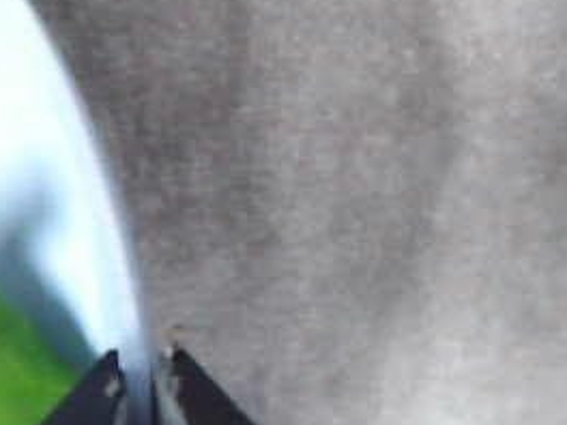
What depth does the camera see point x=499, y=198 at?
18.6 cm
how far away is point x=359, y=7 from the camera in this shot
19.6 cm
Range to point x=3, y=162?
15.4 cm
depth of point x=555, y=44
18.3 cm
